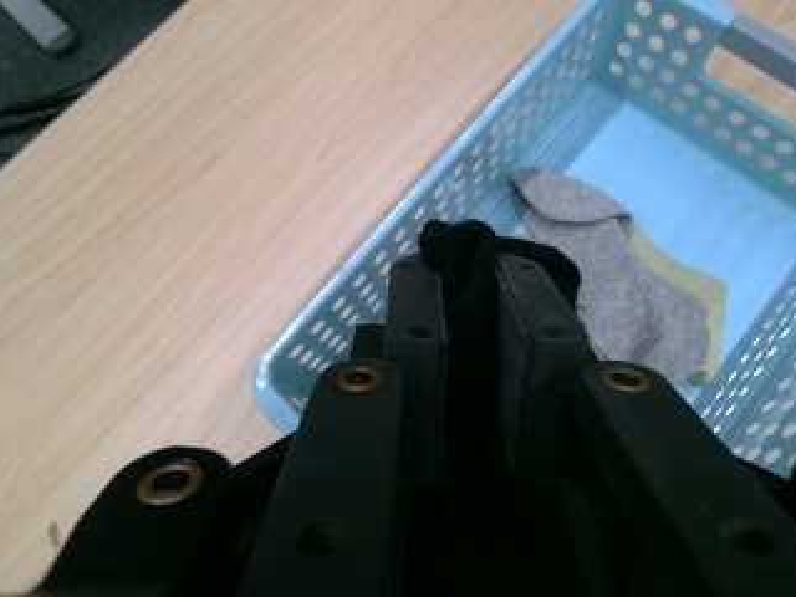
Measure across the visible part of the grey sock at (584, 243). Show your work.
True span: about 14.7 cm
Edge pixels: (525, 169), (689, 376)
Span in the image = sqrt((689 - 525)^2 + (376 - 169)^2) = 264 px
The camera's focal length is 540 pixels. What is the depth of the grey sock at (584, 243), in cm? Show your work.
Depth = focal length * true span / span in the image = 540 * 14.7 / 264 = 30.1 cm
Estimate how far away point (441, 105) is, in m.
0.362
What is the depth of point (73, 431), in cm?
32.5
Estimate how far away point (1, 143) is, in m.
1.129
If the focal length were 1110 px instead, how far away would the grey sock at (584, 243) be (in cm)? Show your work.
Depth = focal length * true span / span in the image = 1110 * 14.7 / 264 = 61.8 cm
